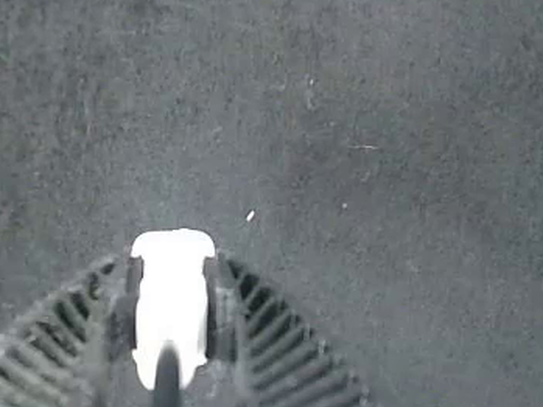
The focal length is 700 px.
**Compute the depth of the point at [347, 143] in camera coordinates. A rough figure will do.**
180 mm.

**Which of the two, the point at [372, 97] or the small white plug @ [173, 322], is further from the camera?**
The point at [372, 97].

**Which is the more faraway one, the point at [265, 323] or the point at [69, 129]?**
The point at [69, 129].

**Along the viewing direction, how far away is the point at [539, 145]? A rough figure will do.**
187 mm.

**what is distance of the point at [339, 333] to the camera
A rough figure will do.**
186 mm.

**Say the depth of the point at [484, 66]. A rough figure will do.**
183 mm.

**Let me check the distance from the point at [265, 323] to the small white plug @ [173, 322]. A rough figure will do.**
19 mm.

